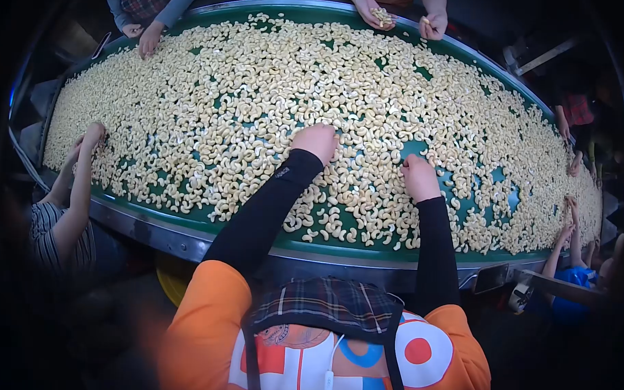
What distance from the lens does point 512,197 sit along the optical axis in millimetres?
447

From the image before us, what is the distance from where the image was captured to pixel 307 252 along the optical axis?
0.428m

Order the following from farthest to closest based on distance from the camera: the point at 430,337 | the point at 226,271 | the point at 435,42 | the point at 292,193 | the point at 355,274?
the point at 435,42 → the point at 355,274 → the point at 292,193 → the point at 226,271 → the point at 430,337

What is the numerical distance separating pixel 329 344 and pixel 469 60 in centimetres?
84.9

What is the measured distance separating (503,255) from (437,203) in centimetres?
41.3

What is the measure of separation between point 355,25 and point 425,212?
1.742 ft

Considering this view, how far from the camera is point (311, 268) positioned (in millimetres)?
425

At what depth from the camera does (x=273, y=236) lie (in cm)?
34.9

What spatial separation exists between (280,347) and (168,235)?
1.335ft

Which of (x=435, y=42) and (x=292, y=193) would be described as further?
(x=435, y=42)

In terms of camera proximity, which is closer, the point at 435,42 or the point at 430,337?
the point at 430,337

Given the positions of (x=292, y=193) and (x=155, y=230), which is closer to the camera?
(x=292, y=193)

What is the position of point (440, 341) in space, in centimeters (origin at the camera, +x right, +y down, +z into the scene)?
(14.6, 17.1, 16.5)

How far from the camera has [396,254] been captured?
0.432 meters

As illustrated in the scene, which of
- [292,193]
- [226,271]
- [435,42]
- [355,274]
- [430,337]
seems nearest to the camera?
[430,337]

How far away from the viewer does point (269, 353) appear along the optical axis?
154 mm

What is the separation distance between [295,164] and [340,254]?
21.2 centimetres

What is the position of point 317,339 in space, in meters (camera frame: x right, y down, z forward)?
(0.004, 0.152, 0.184)

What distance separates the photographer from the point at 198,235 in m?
0.421

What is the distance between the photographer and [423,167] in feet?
1.218

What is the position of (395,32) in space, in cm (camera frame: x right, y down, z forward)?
(24.0, -48.4, 44.7)

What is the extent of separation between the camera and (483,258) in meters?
0.428

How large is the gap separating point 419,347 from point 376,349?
5.1cm
